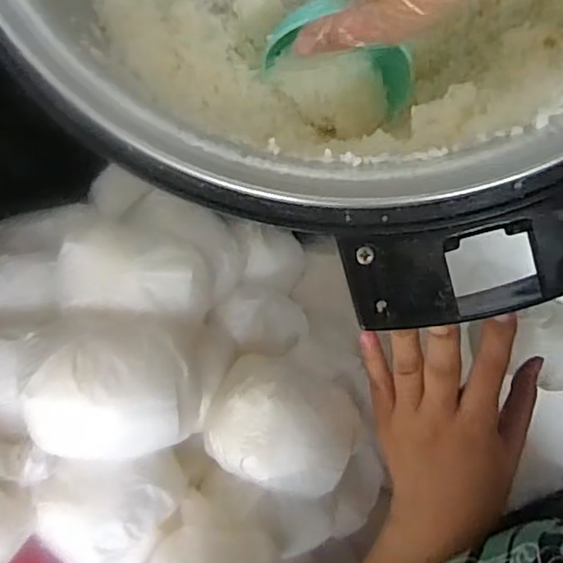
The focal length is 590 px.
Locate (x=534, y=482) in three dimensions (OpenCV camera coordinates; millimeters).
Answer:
(239, 190, 557)

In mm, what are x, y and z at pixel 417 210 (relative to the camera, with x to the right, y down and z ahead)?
(56, -29, 245)

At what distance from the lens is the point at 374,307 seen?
0.251m

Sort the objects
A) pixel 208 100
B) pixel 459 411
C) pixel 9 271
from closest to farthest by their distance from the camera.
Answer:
pixel 459 411
pixel 9 271
pixel 208 100

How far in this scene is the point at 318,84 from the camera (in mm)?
380

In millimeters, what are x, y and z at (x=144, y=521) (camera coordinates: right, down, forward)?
(-76, 132, 326)

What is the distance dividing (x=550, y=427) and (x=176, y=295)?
1.308 feet

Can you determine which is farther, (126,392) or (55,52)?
(126,392)

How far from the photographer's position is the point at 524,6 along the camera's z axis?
334 mm

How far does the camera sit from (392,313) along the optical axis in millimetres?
251

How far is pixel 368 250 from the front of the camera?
9.83 inches

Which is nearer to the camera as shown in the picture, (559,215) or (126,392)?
(559,215)

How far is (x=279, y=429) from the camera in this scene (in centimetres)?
31.6

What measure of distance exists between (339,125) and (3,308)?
0.237 m

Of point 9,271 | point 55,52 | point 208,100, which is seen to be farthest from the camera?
point 208,100

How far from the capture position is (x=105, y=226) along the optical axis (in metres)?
0.331

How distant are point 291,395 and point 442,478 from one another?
0.095 m

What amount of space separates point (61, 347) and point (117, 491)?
0.285 ft

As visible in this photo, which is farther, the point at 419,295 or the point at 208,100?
the point at 208,100

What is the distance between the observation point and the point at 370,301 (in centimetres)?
25.1

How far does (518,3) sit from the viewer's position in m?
0.335

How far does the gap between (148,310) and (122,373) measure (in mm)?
42

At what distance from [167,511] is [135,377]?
0.099 meters
